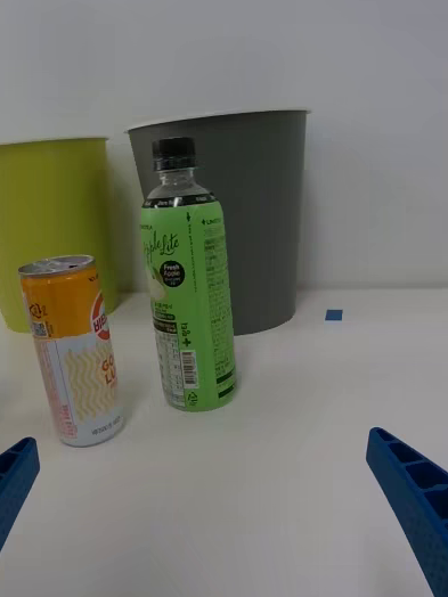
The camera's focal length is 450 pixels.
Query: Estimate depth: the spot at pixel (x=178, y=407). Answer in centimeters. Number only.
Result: 36.2
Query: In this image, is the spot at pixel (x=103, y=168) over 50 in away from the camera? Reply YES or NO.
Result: NO.
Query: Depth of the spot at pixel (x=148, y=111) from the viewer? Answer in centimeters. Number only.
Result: 60.7
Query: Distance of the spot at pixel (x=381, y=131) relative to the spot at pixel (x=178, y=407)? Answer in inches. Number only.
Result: 16.8
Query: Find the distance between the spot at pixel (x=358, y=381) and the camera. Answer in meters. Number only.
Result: 0.386
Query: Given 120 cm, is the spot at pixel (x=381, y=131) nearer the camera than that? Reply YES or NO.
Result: YES.
